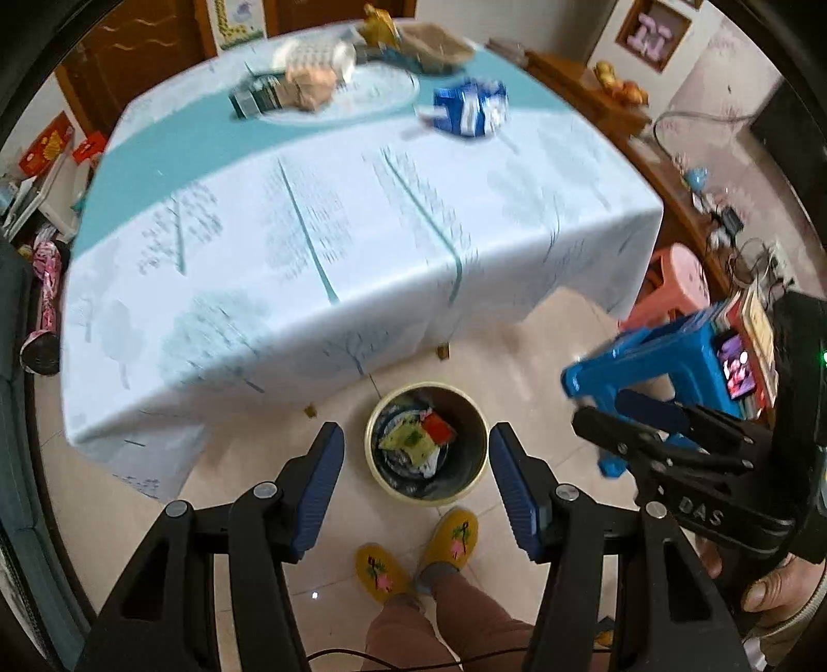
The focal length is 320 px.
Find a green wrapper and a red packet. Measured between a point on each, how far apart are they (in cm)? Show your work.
Green wrapper: at (406, 440), depth: about 73.6 cm
Red packet: at (439, 427), depth: about 75.8 cm
Gap in the image plane: about 8.3 cm
Depth gap = 75.8 - 73.6 = 2.2 cm
Straight-line distance = sqrt(gap in the image plane^2 + depth gap^2) = sqrt(8.3^2 + 2.2^2) = 8.6 cm
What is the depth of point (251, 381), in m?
0.207
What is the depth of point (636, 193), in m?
0.265
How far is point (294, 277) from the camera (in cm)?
19.2
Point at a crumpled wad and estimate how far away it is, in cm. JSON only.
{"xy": [310, 86], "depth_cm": 22.2}
